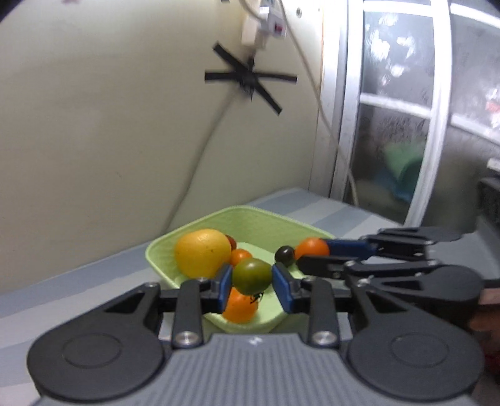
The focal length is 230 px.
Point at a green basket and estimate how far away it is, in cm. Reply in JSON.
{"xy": [259, 231], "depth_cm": 33.7}
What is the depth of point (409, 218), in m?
0.462
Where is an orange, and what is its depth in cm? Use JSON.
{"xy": [313, 245], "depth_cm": 19.2}
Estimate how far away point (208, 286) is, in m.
0.112
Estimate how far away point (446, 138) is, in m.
0.352
